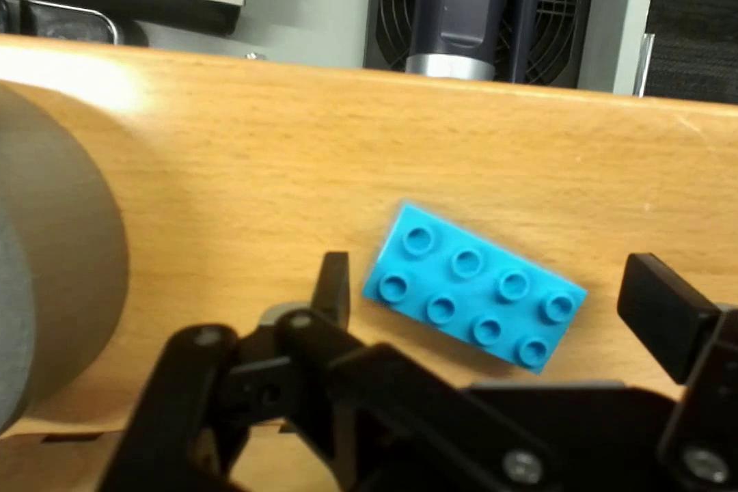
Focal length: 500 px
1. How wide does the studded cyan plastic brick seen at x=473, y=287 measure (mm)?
33
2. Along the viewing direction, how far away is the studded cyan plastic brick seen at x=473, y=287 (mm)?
164
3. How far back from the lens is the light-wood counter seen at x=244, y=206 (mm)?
164
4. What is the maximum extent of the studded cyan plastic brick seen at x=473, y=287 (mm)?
67
